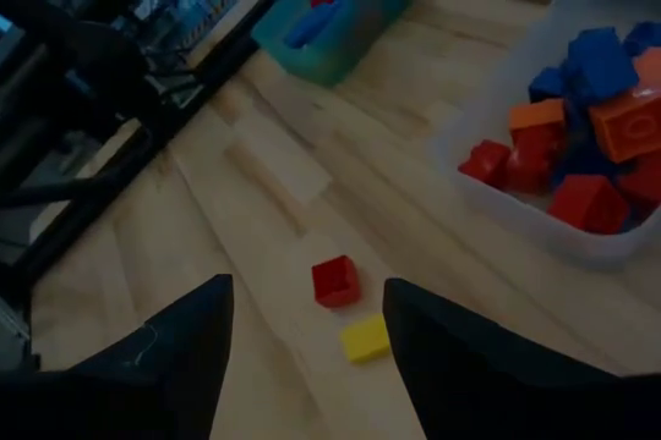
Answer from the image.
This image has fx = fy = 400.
Prompt: Compute the distance along the gripper's forward axis from the finger tips to the yellow block at (367, 339).
Response: It's 14.2 cm.

Prompt: Fingertips: closer than 30 cm to the small red block at (336, 280)? Reply YES or NO.
Response: YES

Prompt: To get the tool pointing straight at the yellow block at (367, 339), which way do I go and by how much?
Response: About 5.5 cm right and 12.3 cm down.

